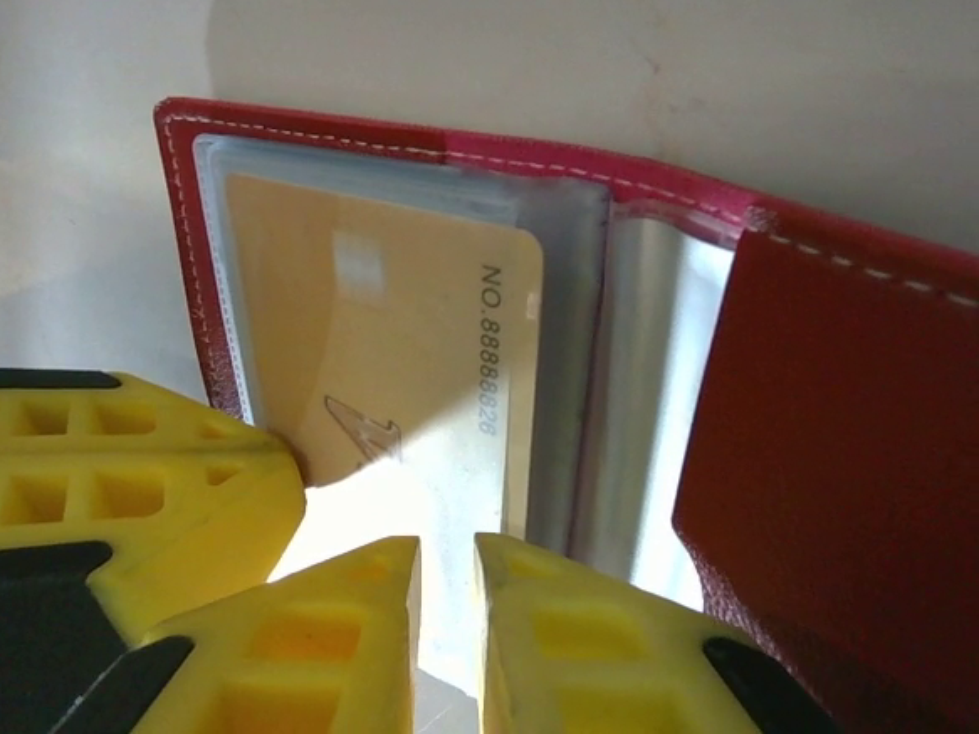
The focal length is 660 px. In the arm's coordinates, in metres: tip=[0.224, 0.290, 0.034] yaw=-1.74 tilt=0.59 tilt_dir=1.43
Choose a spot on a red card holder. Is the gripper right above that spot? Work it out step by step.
Red card holder: pixel (828, 498)
Spot straight below the gripper: (476, 534)
Offset right in the picture ≈ 0.041 m
Offset up in the picture ≈ 0.029 m
Picture right, in the arm's axes = (cos(yaw), sin(yaw)) = (cos(-1.74), sin(-1.74)) = (-0.168, -0.986)
Picture up, in the arm's axes = (-sin(yaw), cos(yaw)) = (0.986, -0.168)
Move = offset right × picture right + offset up × picture up = 0.041 × (-0.168, -0.986) + 0.029 × (0.986, -0.168) = (0.022, -0.045) m
Target = tip + move = (0.224, 0.290) + (0.022, -0.045) = (0.246, 0.245) m
Length of the move = √(0.022² + (-0.045)²) = 0.050 m
Lined up (within 0.02 m)? 0.050 ≥ 0.02, so no
